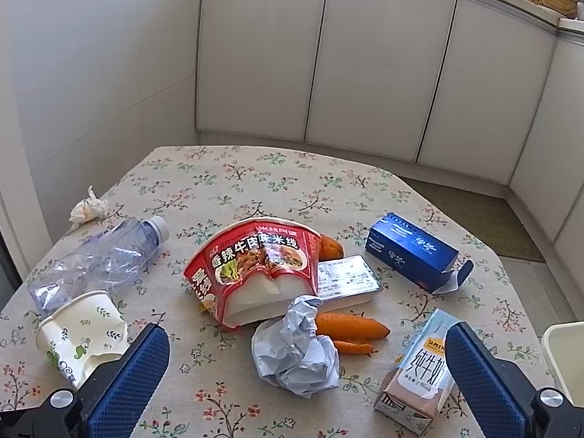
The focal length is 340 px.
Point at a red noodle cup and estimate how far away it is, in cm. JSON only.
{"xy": [248, 272], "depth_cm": 27.5}
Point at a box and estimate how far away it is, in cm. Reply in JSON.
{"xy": [398, 242], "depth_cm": 38.5}
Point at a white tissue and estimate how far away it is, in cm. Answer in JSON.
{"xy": [92, 208], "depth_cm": 38.9}
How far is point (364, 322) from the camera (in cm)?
30.9
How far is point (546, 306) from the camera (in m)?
0.760
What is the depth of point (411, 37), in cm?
89.9
